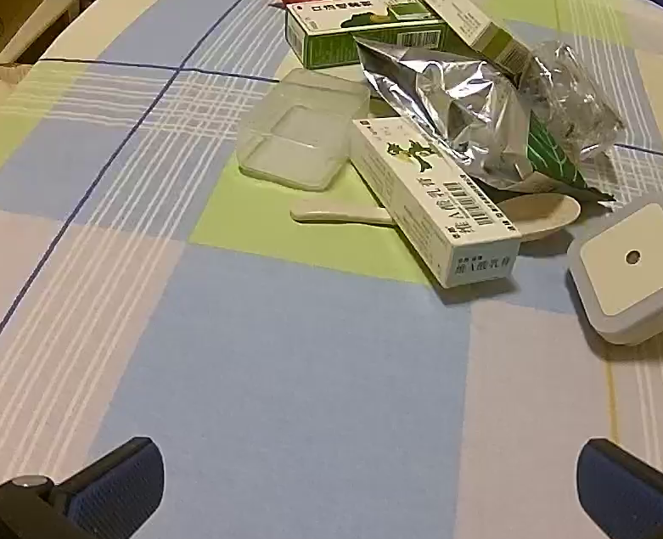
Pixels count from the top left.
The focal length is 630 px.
What depth would a depth sensor at the camera report for the white square night light at (638,271) in cm?
26.6
Estimate the distance from the camera to pixel (266,446). Measure in cm.
24.4
The silver foil pouch at (452,108) or the barcode at (469,204): which one is farther away from the camera?
silver foil pouch
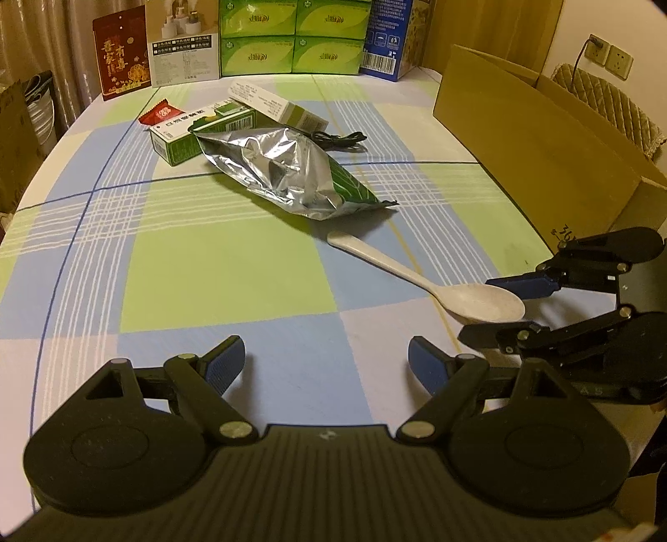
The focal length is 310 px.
What depth would a depth sensor at the camera report for the red sachet at (160,113) in cm?
31.3
Estimate the distance from the camera to the white spoon at (419,279). Measure in cm.
21.5
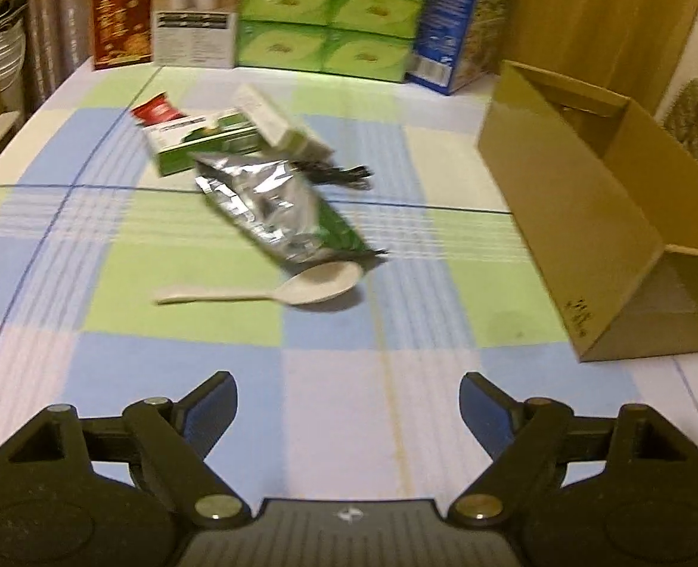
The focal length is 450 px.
What depth would a depth sensor at the camera report for the foil pouch at (275,205) in cm?
34.9
Estimate the distance from the camera to the milk carton at (463,6). Measure in cm.
53.2
